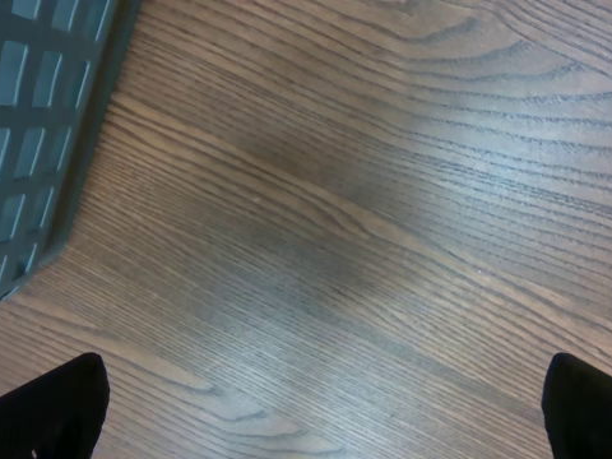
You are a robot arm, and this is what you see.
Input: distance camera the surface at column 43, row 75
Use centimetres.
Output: 18.9 centimetres
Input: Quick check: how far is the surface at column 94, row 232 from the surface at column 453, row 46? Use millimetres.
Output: 259 millimetres
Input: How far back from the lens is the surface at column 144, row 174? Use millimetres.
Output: 275 millimetres
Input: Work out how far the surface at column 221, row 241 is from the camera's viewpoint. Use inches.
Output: 10.9 inches
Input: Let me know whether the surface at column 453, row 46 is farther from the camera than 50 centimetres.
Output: no
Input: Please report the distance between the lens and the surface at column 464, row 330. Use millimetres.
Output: 261 millimetres
